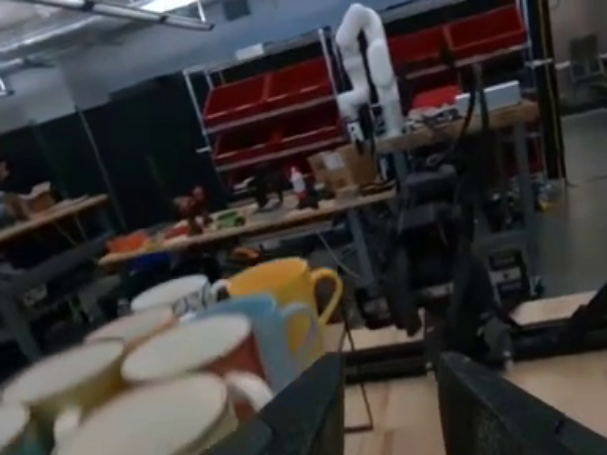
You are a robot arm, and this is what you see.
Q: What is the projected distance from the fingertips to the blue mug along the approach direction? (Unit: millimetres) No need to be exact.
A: Ignoring sideways offset, the blue mug is ahead of the fingertips along the approach axis by 323 millimeters.
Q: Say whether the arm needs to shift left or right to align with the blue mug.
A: To bring the tool in line with the blue mug, nudge it left.
